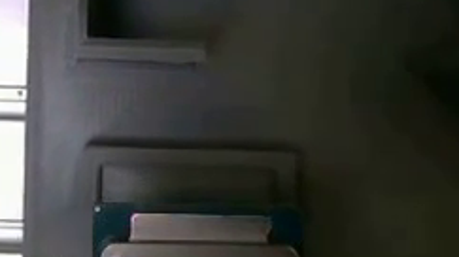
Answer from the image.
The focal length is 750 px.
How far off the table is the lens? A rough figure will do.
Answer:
The camera is at 217 millimeters.
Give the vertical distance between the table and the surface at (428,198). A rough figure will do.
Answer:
Its height is 0 millimeters.
